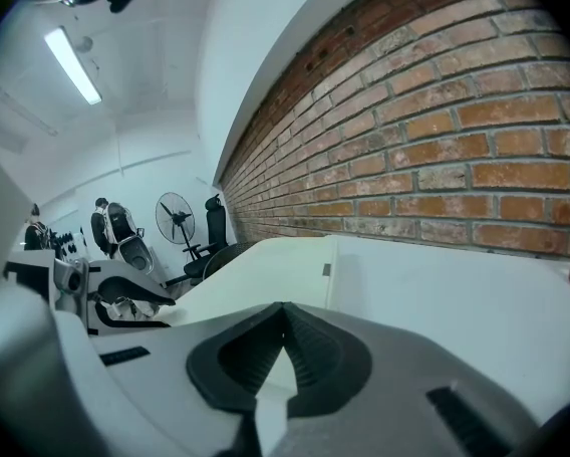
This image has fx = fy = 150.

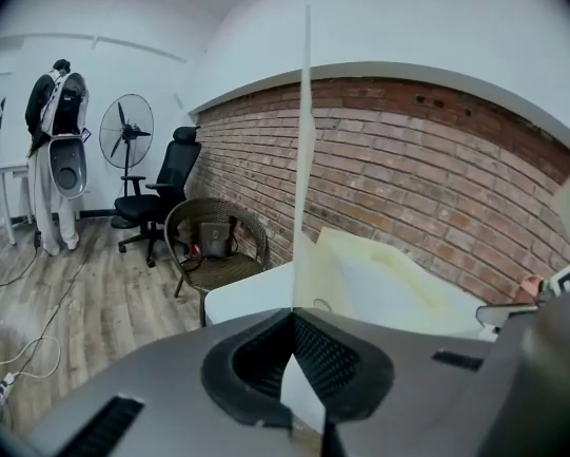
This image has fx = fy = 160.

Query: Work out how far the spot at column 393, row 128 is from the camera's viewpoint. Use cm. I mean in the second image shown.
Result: Roughly 48.6 centimetres
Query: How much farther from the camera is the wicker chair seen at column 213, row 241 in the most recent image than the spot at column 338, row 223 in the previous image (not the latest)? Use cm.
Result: 32.0 centimetres
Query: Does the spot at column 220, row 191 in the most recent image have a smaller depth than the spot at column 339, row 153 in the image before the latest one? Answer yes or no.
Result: No
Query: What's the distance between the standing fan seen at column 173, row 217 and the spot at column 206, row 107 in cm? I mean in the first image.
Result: Roughly 153.0 centimetres
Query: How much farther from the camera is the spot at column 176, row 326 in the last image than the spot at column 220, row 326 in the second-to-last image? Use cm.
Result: 69.6 centimetres
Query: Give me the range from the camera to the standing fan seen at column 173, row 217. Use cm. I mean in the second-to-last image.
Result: Roughly 188.4 centimetres
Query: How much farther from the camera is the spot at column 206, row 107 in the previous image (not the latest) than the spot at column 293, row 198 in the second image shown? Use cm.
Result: 41.7 centimetres
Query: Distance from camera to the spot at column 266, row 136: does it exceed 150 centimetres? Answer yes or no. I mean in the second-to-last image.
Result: No
